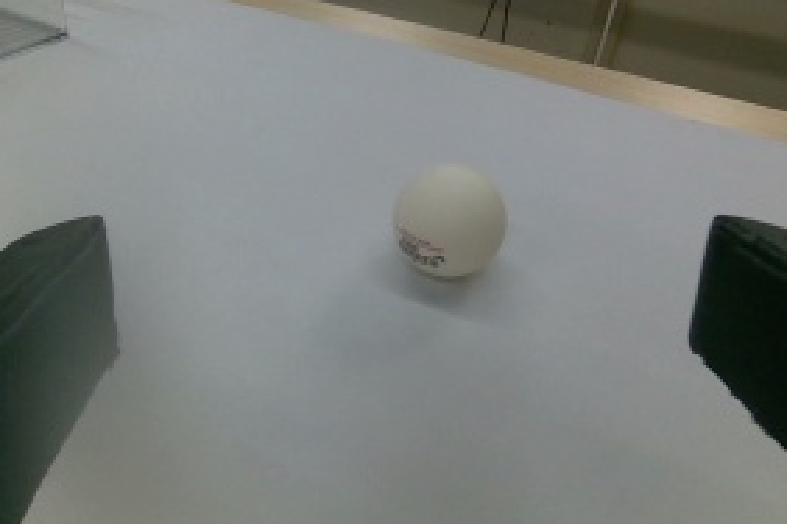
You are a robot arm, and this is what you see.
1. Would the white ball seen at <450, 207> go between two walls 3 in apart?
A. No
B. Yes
B
